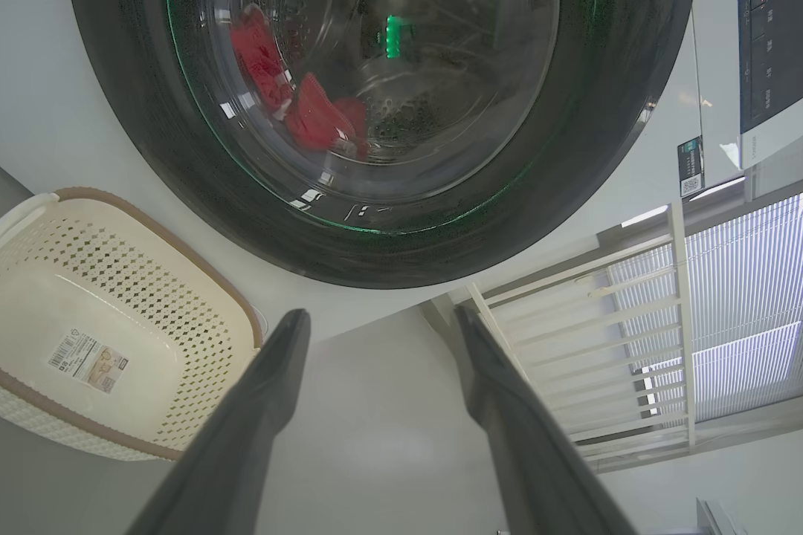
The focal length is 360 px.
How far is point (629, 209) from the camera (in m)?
0.402
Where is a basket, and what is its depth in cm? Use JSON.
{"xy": [97, 336], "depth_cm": 45.4}
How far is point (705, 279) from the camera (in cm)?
148.3
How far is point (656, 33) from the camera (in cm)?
26.4
